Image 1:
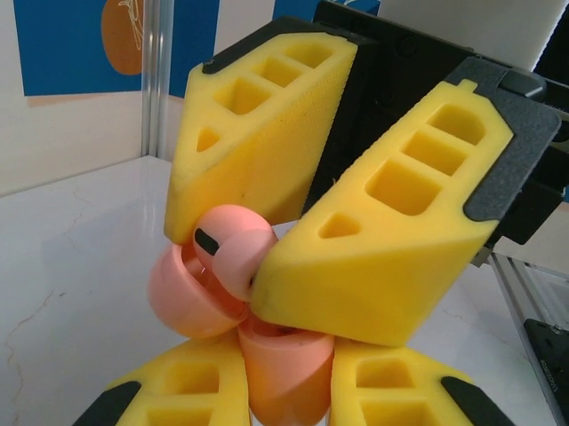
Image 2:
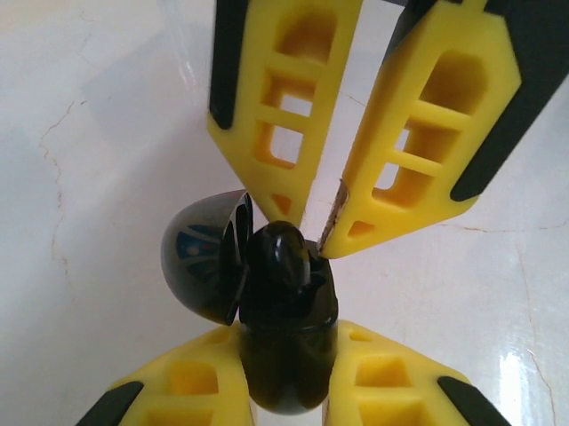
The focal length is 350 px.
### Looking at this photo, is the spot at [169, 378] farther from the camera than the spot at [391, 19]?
no

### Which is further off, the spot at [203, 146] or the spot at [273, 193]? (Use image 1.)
the spot at [273, 193]

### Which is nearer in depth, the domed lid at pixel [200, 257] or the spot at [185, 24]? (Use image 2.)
the domed lid at pixel [200, 257]

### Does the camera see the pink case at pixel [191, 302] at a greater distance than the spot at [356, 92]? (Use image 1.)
no

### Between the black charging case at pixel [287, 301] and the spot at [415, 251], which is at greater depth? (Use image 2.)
the spot at [415, 251]

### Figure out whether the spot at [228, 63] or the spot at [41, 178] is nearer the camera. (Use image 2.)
the spot at [228, 63]

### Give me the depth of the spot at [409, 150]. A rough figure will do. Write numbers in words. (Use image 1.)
three inches

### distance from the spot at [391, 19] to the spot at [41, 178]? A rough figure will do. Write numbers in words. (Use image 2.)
seventeen inches

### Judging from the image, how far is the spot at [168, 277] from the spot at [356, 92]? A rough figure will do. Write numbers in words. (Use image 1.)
three inches

